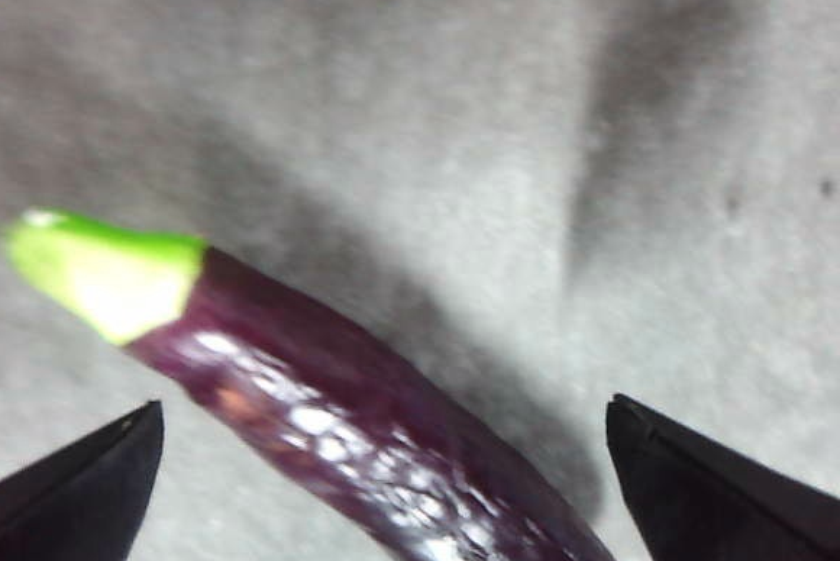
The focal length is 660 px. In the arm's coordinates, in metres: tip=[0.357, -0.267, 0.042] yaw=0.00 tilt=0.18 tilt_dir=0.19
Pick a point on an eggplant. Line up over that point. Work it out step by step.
Eggplant: at (377, 461)
Where the gripper would land: (385, 415)
Gap right in the picture ≈ -0.002 m
Gap up in the picture ≈ -0.009 m
Picture right, in the arm's axes = (cos(yaw), sin(yaw)) = (cos(0.00), sin(0.00)) = (1.000, 0.000)
Picture up, in the arm's axes = (-sin(yaw), cos(yaw)) = (0.000, 1.000)
Move = gap right × picture right + gap up × picture up = -0.002 × (1.000, 0.000) + (-0.009) × (0.000, 1.000) = (-0.002, -0.009) m
Goal = tip + move = (0.357, -0.267) + (-0.002, -0.009) = (0.355, -0.276) m
Distance to move = √((-0.002)² + (-0.009)²) = 0.009 m
Lined up before the move (within 0.02 m)? 0.009 < 0.02, so yes
